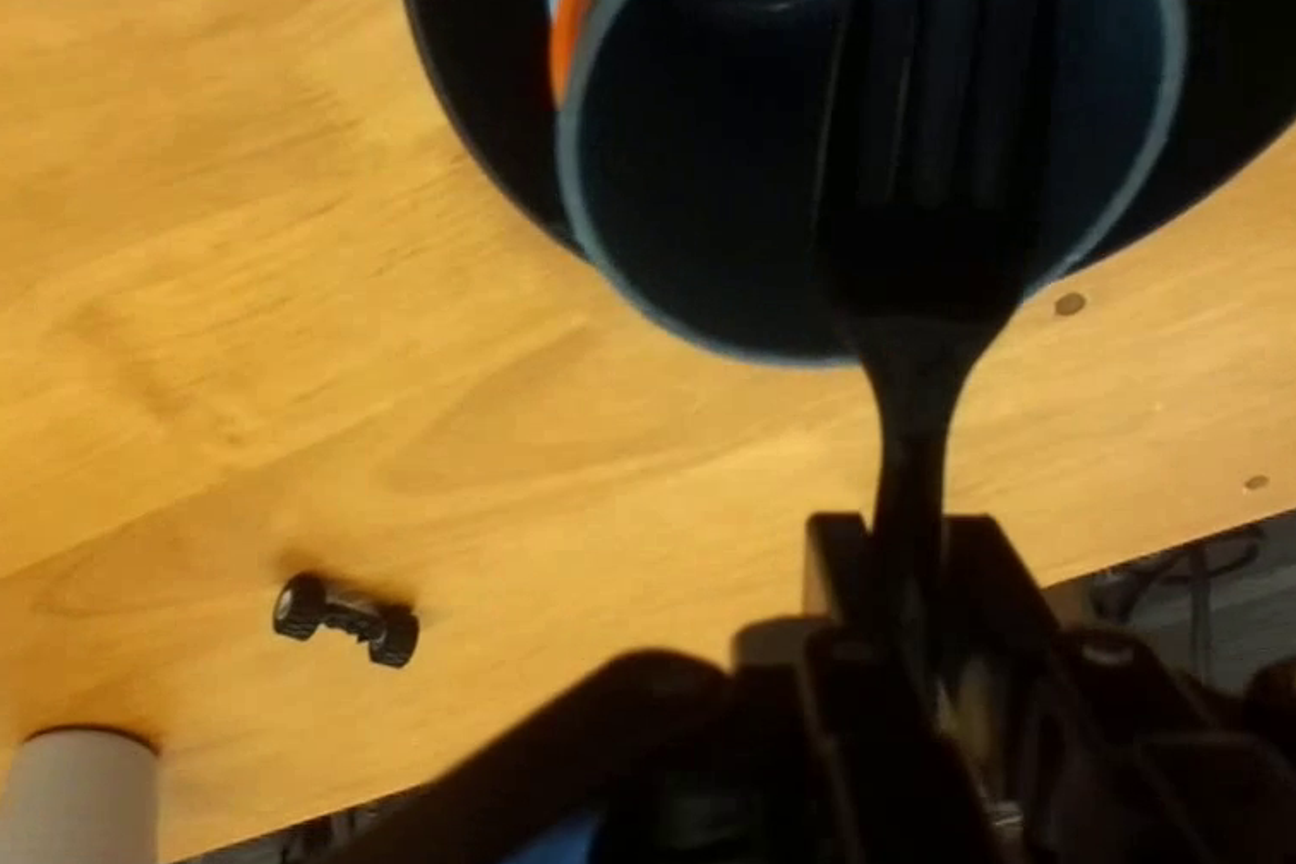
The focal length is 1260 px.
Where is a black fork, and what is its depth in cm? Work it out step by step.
Position in the image: (921, 234)
Edge pixels: (818, 257), (1035, 274)
Apparent size = sqrt((1035 - 818)**2 + (274 - 257)**2) = 218 px
Actual size ~ 2.7 cm
Depth = focal length * actual size / apparent size = 1260 * 2.7 / 218 = 15.6 cm
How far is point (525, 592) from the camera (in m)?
0.462
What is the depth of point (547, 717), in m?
0.115
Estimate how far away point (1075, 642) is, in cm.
13.0
